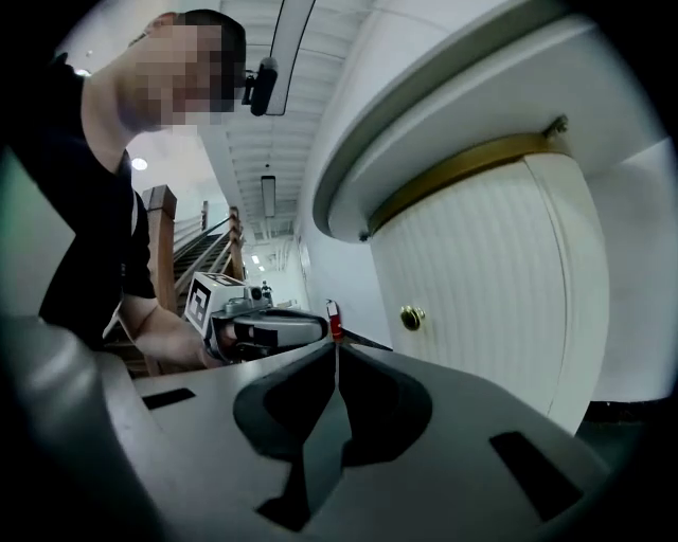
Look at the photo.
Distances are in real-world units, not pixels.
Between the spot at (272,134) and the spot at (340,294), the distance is 2.20 m.
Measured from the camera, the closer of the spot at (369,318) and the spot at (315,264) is the spot at (369,318).
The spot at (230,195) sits 2.26 m from the camera.
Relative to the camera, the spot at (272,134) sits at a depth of 1.61 m.
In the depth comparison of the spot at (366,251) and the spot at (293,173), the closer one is the spot at (366,251).
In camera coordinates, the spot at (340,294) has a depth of 1.84 m.
